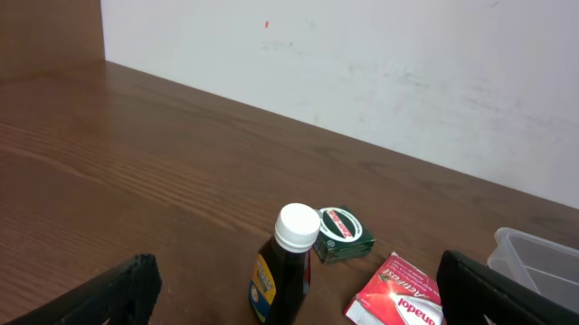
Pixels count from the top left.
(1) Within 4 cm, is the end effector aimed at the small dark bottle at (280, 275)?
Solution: no
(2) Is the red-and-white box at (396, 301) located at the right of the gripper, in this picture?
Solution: yes
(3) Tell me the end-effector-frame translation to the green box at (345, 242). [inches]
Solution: In the end effector's frame, the offset from the fingertips to the green box at (345, 242) is 2.3 in right, 5.6 in down and 6.9 in forward.
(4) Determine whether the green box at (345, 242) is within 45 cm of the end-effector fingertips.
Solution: yes
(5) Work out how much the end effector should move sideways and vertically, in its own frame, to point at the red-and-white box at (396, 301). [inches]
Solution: In the end effector's frame, pointing the fingers straight at the red-and-white box at (396, 301) calls for a shift of 3.6 in right and 5.8 in down.
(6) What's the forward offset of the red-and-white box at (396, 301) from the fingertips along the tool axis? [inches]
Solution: The gripper's remaining advance to be level with the red-and-white box at (396, 301) is 4.2 in.
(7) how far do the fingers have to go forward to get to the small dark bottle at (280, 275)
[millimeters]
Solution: The fingertips would draw level with the small dark bottle at (280, 275) after a forward move of 81 mm.
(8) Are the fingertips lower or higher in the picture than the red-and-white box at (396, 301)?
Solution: In the picture, the fingertips appear higher than the red-and-white box at (396, 301).
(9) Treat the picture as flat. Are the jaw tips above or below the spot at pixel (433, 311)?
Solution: In the picture, the jaw tips are above the spot at pixel (433, 311).
